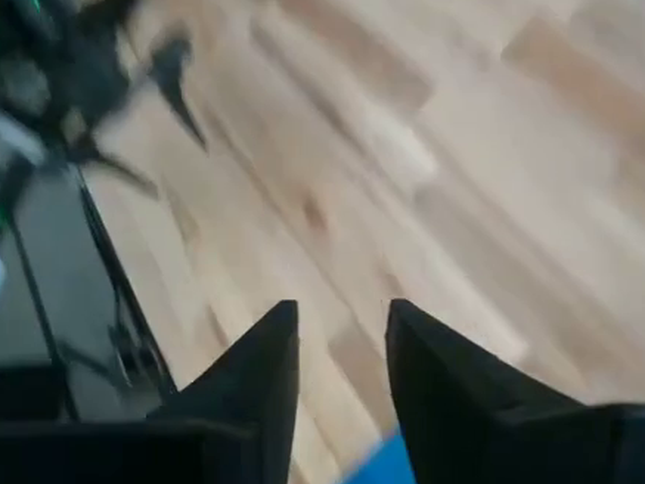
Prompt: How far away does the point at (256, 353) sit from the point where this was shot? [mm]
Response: Somewhere near 76 mm.

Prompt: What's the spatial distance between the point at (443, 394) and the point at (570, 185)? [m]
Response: Roughly 0.304 m.

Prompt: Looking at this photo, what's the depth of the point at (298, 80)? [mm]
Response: About 472 mm from the camera.

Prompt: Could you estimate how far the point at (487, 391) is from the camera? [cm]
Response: I'd estimate 6.5 cm.

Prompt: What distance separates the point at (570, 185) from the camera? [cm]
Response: Somewhere near 33.0 cm.

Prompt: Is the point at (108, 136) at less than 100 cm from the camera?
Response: yes

